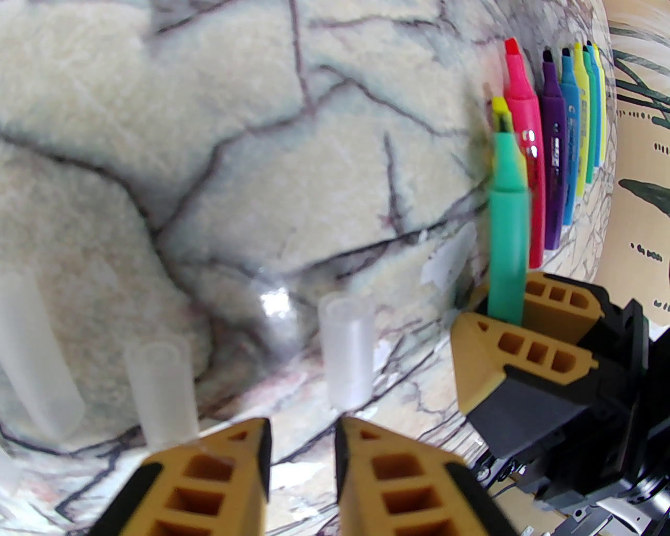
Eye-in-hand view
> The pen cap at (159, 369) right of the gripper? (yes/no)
no
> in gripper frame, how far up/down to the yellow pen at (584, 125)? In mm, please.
89 millimetres up
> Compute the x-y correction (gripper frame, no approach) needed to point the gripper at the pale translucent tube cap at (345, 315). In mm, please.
17 millimetres right; 24 millimetres up
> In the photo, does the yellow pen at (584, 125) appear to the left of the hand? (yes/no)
no
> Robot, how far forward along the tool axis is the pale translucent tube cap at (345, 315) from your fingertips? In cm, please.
about 1.7 centimetres
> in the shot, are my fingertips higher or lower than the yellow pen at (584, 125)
lower
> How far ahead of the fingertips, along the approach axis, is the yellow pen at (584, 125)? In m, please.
about 0.117 metres
